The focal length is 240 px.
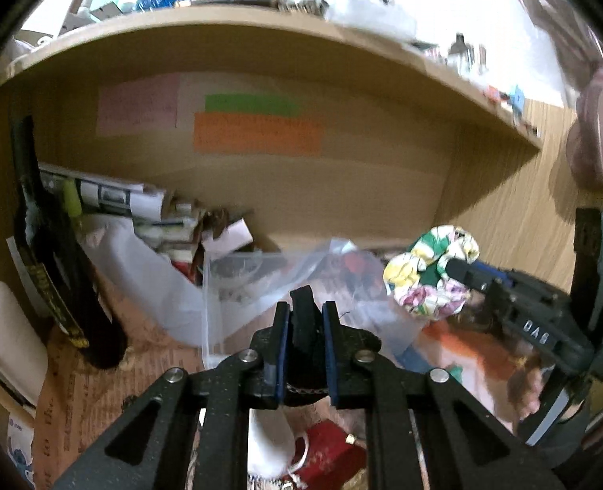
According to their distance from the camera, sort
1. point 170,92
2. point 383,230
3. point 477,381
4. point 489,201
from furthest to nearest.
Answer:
point 383,230 → point 489,201 → point 170,92 → point 477,381

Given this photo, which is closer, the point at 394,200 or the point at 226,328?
the point at 226,328

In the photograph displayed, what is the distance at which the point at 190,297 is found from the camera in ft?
1.014

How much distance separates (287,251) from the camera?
18.73 inches

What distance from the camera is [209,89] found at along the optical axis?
0.950 ft

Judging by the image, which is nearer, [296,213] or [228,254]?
[228,254]

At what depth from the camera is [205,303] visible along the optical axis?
0.746 ft

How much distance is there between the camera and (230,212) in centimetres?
40.3

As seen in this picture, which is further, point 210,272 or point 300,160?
point 300,160

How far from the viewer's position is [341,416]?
0.212 metres

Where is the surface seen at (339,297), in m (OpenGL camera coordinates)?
(0.061, -0.086, -0.390)

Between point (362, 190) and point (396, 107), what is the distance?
177mm

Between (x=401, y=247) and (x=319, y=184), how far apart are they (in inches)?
10.69

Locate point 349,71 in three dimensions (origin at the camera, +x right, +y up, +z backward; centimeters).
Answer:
(5.3, 19.5, -21.9)

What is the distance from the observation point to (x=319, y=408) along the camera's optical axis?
0.722ft

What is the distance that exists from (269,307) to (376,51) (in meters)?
0.334

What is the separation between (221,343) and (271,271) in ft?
0.466

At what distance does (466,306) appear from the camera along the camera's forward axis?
0.406 m

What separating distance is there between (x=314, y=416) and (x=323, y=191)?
35.4cm

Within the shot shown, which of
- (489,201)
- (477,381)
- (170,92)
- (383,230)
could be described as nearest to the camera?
(477,381)

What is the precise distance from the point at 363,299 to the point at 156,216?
1.100 ft

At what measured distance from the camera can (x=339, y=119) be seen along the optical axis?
0.367 metres

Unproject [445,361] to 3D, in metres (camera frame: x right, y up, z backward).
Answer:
(0.209, -0.170, -0.279)
